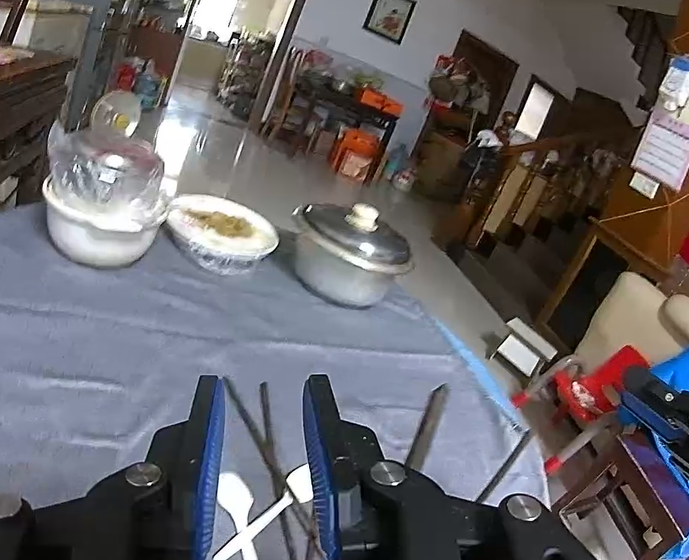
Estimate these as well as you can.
Input: Which is closer to the camera if you compare point (455, 410) and the white bowl seen at (101, 209)? Reply in plain English.
Output: The white bowl seen at (101, 209) sits closer.
Input: What's the distance to point (540, 197) from the camera position? Round it. Reply in plain English.
Output: Looks like 351 cm.
Input: Does the camera see point (521, 294) at a greater distance than point (144, 290)?
Output: yes
Input: What is the distance between the camera and point (236, 362)? Round it. Reply in plain English.
Output: The camera is 51 cm from point (236, 362).
